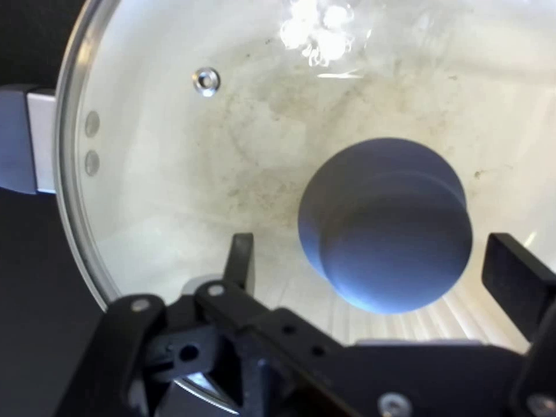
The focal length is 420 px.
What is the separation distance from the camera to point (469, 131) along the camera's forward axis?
245mm

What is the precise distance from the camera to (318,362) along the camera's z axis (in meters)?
0.08

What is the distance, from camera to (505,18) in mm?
218

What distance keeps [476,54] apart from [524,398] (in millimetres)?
208

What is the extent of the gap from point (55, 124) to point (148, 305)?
107 millimetres

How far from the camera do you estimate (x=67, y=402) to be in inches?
3.11

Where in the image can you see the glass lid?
[162,174]

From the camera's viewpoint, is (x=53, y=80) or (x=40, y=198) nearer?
(x=53, y=80)

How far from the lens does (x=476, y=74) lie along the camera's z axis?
233 millimetres

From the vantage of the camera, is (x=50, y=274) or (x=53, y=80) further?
(x=50, y=274)

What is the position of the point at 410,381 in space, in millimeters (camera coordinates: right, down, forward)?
(26, 34, 81)

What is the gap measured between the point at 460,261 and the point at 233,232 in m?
0.15

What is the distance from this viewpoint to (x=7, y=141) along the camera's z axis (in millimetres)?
187

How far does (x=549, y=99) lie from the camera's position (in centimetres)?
23.2

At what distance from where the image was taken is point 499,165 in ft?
0.82

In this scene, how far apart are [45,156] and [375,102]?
169mm

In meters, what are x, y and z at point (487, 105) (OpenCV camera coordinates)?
(0.120, -0.059, 0.239)

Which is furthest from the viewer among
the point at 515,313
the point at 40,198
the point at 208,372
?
the point at 40,198
